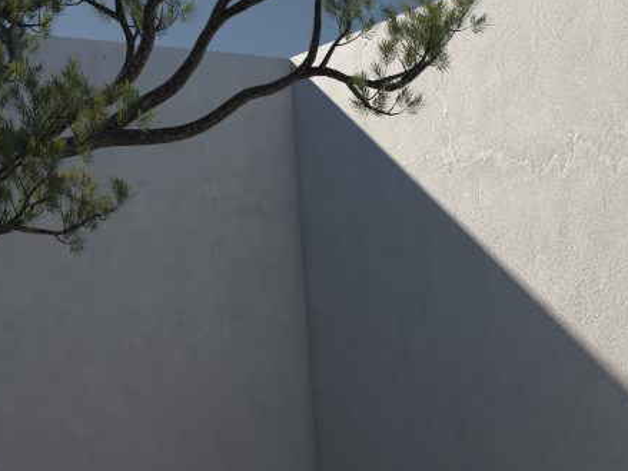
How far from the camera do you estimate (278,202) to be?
23.8ft

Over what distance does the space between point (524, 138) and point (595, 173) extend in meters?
0.47

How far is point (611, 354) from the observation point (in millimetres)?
5448

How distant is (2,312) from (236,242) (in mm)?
1428

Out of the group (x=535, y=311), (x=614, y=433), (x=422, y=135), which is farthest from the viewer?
(x=422, y=135)

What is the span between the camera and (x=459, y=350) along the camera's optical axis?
20.4 ft

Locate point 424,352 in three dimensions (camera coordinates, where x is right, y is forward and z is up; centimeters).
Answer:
(56, 645, -60)

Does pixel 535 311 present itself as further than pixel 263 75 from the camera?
No

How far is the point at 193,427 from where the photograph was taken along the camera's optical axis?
6.78m

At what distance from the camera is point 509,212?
5964 millimetres

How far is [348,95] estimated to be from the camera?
697 cm

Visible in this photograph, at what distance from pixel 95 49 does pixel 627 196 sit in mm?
2882

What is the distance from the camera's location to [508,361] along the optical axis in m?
5.96

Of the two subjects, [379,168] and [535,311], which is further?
[379,168]

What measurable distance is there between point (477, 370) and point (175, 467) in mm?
1736

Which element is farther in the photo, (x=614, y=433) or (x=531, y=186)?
(x=531, y=186)

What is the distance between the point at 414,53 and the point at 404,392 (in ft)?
13.3

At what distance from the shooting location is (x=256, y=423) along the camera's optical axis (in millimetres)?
7014

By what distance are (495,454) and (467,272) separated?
2.94 feet

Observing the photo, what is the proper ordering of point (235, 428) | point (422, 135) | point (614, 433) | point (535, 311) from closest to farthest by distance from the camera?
point (614, 433)
point (535, 311)
point (422, 135)
point (235, 428)

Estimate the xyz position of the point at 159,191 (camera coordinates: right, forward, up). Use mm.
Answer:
(-821, 6826, 230)

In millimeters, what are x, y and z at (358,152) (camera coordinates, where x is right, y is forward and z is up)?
(238, 6896, 437)

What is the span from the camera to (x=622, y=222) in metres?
5.41
